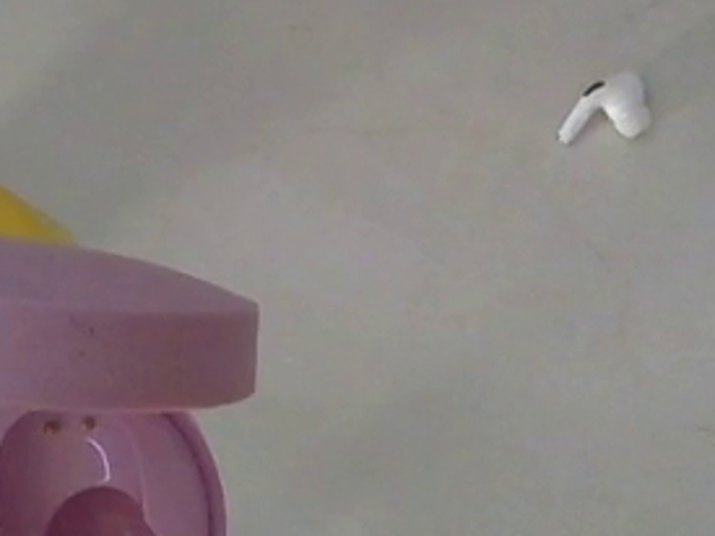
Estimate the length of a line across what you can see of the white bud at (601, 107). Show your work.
Actual span: about 2.4 cm
Endpoints: (570, 110), (645, 103)
Apparent span = sqrt((645 - 570)^2 + (110 - 103)^2) = 75 px
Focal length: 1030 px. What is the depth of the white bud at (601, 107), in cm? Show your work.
Depth = focal length * actual span / apparent span = 1030 * 2.4 / 75 = 33.0 cm
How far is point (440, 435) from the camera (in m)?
0.356
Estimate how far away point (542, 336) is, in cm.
35.0
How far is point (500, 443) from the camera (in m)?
0.348
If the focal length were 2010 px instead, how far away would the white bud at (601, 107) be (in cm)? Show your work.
Depth = focal length * actual span / apparent span = 2010 * 2.4 / 75 = 64.3 cm
